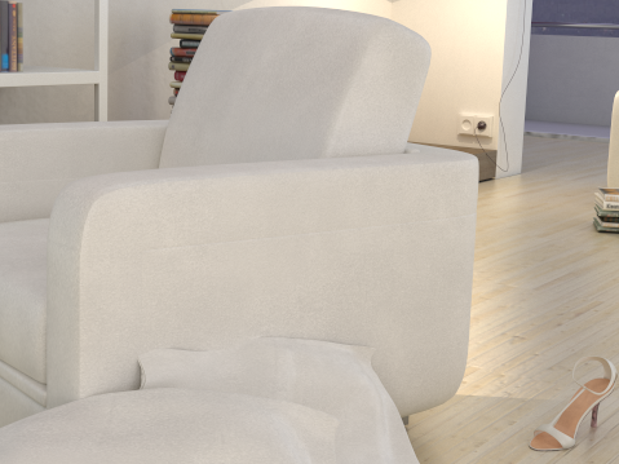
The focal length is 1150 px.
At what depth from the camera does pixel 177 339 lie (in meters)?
1.88

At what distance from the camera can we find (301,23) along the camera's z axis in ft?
7.79

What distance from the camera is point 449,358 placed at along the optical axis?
2.28 metres

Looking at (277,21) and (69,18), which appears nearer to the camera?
(277,21)

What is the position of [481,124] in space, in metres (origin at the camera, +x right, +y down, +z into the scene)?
(0.94, -0.59, 6.29)

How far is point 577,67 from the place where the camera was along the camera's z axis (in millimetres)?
9803

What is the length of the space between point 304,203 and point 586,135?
7165 millimetres

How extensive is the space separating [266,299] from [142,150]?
2.68 feet

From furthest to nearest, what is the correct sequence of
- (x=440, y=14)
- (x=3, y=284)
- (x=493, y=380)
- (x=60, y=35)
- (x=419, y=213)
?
(x=440, y=14) → (x=60, y=35) → (x=493, y=380) → (x=419, y=213) → (x=3, y=284)

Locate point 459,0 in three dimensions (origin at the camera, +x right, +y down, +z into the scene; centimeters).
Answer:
(82, -127, 630)

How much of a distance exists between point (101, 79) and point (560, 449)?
7.62 ft

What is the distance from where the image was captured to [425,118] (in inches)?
257

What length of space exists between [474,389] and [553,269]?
146cm

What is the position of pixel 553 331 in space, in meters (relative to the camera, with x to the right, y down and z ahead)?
(0.68, 0.28, 3.20)

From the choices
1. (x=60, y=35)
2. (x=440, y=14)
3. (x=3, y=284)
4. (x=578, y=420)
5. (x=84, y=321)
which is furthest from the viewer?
(x=440, y=14)

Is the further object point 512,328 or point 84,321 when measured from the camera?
point 512,328

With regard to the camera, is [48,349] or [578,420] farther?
[578,420]

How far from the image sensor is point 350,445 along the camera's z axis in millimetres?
1992

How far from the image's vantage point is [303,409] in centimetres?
183

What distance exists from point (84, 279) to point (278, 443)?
390mm

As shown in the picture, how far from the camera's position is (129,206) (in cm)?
179

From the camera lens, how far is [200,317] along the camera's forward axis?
1.90m

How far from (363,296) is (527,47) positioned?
4650mm
